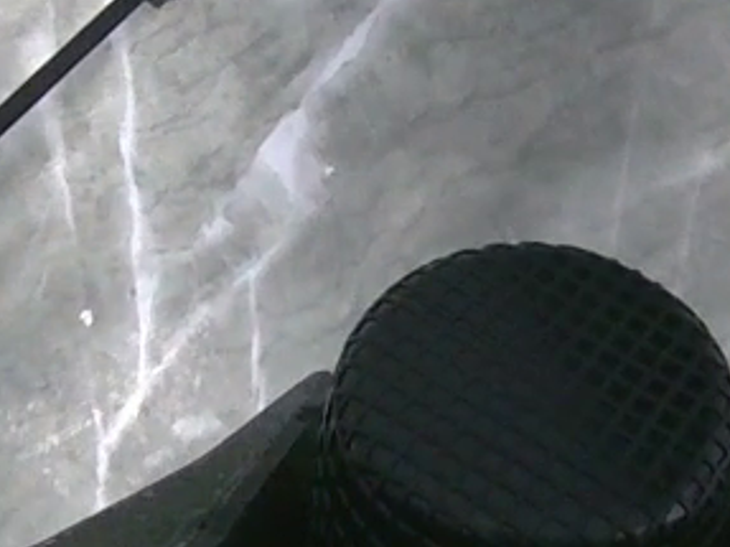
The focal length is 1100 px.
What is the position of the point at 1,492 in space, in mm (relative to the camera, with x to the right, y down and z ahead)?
(-67, 42, 225)

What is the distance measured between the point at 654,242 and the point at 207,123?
0.287 ft

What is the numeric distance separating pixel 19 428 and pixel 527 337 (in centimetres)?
13.8

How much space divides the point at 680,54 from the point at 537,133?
0.101ft

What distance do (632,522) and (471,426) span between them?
0.018m

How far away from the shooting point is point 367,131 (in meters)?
0.203

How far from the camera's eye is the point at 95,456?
0.223 m

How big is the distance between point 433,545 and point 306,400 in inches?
1.60

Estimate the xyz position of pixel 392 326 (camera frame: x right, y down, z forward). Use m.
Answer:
(0.003, 0.005, 0.112)

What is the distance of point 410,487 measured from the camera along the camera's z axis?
0.099 meters

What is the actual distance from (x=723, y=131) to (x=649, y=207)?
0.021m

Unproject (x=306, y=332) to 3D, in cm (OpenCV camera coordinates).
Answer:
(-1.0, 1.1, 21.6)

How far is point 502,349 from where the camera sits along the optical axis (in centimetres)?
10.9

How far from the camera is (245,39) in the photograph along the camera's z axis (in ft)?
0.646

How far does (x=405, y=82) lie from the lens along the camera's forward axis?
0.200 metres

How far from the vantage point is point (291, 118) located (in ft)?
0.663

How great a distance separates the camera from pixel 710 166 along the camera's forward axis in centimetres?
20.7

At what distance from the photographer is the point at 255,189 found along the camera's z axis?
206 millimetres
